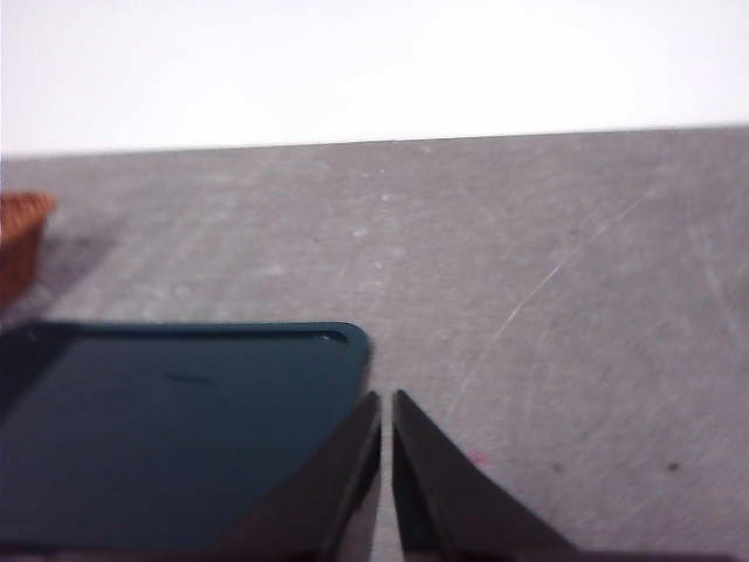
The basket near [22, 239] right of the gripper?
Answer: No.
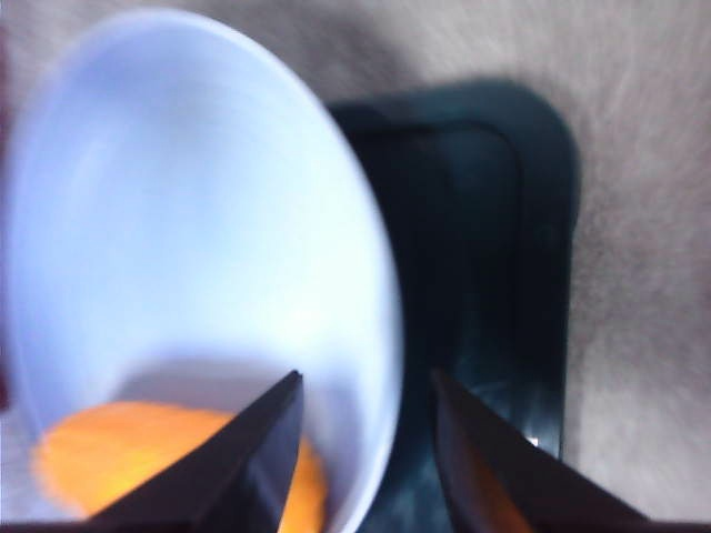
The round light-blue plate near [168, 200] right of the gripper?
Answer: No.
